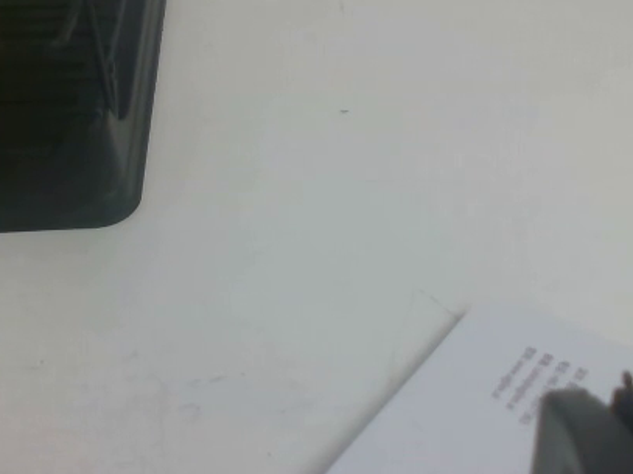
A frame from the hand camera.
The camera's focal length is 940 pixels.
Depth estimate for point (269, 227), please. Approximately 13.9 inches
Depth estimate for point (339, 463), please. Approximately 10.4 inches
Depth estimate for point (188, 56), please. Approximately 17.5 inches
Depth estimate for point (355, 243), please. Approximately 13.7 inches
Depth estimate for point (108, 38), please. Approximately 15.9 inches
